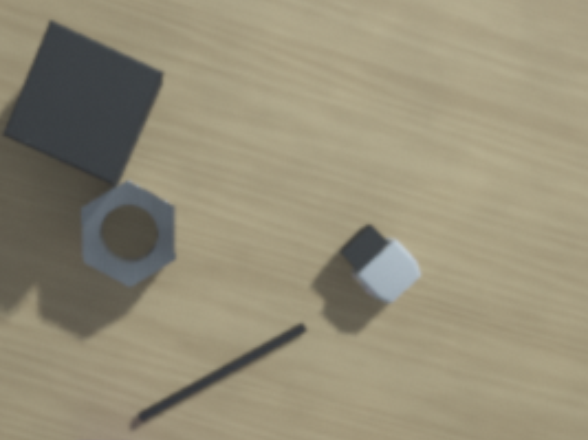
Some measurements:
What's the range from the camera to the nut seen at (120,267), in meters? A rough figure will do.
0.32 meters
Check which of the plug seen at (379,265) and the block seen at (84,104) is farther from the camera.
the plug
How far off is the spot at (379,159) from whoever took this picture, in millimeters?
361 millimeters
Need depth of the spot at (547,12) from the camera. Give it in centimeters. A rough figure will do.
37 centimeters
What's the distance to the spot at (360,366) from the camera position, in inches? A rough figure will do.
14 inches
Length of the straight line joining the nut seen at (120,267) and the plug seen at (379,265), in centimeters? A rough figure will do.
11 centimeters
